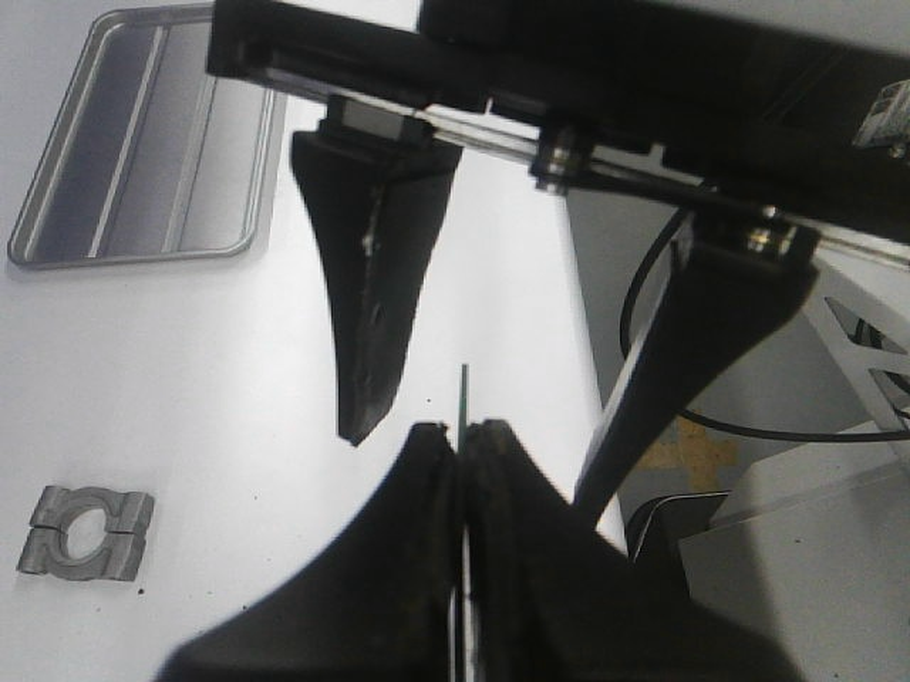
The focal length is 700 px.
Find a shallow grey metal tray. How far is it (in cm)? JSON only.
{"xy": [159, 162], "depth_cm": 45.0}
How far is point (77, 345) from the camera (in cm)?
38.2
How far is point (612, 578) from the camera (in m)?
0.071
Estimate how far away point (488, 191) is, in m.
0.420
